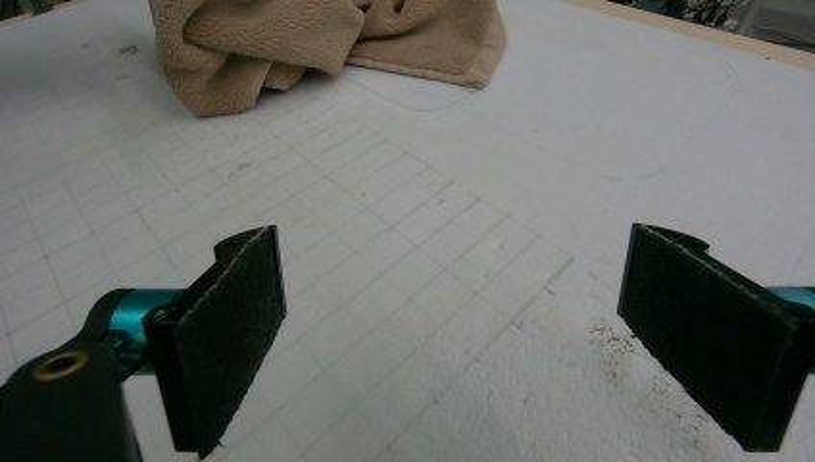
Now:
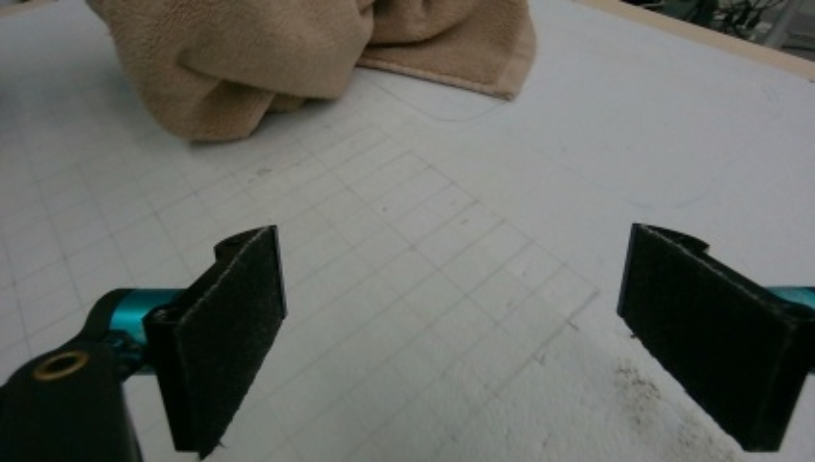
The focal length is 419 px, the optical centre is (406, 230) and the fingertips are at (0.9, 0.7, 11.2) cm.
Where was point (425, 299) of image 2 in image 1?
[405, 275]
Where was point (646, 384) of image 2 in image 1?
[621, 340]
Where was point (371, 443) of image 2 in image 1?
[355, 411]
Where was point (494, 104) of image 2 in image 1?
[466, 94]
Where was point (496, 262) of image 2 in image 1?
[473, 237]
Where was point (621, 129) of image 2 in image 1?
[590, 110]
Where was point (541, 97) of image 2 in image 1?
[511, 85]
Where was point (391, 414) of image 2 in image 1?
[374, 383]
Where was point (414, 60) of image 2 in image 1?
[387, 55]
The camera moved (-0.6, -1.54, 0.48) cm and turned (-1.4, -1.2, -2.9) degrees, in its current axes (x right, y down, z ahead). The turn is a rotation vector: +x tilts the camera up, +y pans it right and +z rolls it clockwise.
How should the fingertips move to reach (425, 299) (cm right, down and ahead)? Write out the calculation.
In image 1: (405, 275)
Lens distortion: small
With the camera's turn undone = (405, 275) rotated by (1.4, 1.2, 2.9) degrees = (412, 265)
Disparity in y = 265 - 299 = -34 px
Pixels from centre = 265 - 230 = 35 px
Depth = (focal length * move down - pixels from centre * move ahead) / disparity = (419 * (-1.54) - 35 * 0.48) / (-34) = (-645.26 - 16.8) / (-34) = -662.06 / (-34) = 19.5 cm
Right of the camera = (x - centre x) * depth / focal length = (425 - 406) * 19.5 / 419 = 0.9 cm
Down from the camera = (y - centre y) * depth / focal length = (299 - 230) * 19.5 / 419 = 3.2 cm
Offset = (right, down, depth) - fingertips = (0.9, 3.2, 19.5) - (0.9, 0.7, 11.2) = (0.0, 2.5, 8.3) cm
Between the fingers? no
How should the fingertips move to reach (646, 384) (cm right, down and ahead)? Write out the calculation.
In image 1: (621, 340)
Lens distortion: small
With the camera's turn undone = (621, 340) rotated by (1.4, 1.2, 2.9) degrees = (625, 341)
Disparity in y = 341 - 384 = -43 px
Pixels from centre = 341 - 230 = 111 px
Depth = (focal length * move down - pixels from centre * move ahead) / disparity = (419 * (-1.54) - 111 * 0.48) / (-43) = (-645.26 - 53.28) / (-43) = -698.54 / (-43) = 16.2 cm
Right of the camera = (x - centre x) * depth / focal length = (646 - 406) * 16.2 / 419 = 9.3 cm
Down from the camera = (y - centre y) * depth / focal length = (384 - 230) * 16.2 / 419 = 6.0 cm
Offset = (right, down, depth) - fingertips = (9.3, 6.0, 16.2) - (0.9, 0.7, 11.2) = (8.4, 5.3, 5.0) cm
Between the fingers? no
